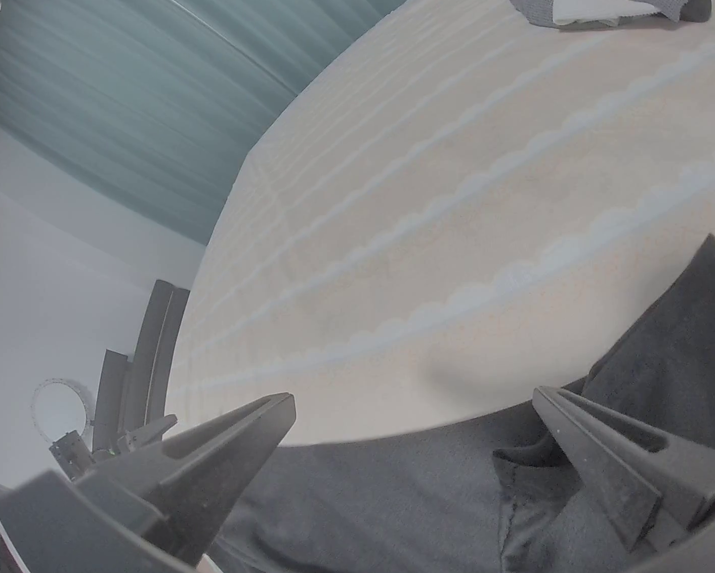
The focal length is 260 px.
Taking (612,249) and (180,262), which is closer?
(612,249)

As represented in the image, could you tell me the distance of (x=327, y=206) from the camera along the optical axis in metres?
0.301

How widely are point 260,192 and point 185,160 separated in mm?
1517

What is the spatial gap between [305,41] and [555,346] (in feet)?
5.032

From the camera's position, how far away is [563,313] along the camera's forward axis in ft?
0.320

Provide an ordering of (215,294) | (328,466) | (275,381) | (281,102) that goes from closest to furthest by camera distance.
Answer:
(328,466) → (275,381) → (215,294) → (281,102)

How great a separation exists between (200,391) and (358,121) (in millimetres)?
534

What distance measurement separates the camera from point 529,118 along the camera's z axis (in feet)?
0.451

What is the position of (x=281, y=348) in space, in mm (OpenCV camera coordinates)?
(-79, 64, 271)

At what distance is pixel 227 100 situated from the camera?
122.3 centimetres

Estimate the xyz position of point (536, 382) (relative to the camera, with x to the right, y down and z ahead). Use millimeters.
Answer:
(79, 45, 98)

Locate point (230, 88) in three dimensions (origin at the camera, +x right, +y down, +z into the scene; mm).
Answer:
(-743, -1043, 1167)

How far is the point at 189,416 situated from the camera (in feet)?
1.555

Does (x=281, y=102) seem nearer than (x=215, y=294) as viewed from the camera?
No

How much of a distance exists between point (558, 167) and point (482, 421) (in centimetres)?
14.6

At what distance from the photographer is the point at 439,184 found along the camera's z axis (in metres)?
0.181

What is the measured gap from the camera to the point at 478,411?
0.371 feet

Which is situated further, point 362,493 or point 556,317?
point 362,493

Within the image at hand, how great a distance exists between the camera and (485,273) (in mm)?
134

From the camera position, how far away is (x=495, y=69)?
176 millimetres

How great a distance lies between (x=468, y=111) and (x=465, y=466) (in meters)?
0.255

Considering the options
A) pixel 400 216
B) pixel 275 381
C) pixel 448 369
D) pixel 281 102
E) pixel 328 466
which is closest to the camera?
pixel 448 369

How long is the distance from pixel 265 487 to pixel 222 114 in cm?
174.7
